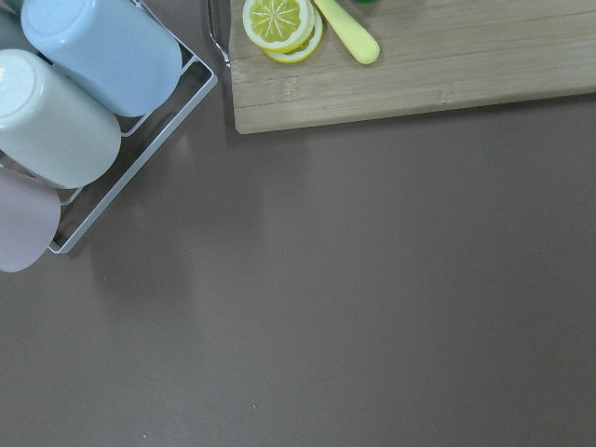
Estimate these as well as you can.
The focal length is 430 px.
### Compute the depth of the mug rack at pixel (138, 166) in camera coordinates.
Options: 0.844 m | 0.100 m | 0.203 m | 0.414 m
0.414 m

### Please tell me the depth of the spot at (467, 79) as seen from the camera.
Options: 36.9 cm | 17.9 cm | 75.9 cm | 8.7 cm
36.9 cm

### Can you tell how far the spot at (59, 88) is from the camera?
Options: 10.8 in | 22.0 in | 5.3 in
10.8 in

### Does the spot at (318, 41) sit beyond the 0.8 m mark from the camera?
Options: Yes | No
No

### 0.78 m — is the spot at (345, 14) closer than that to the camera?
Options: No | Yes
Yes

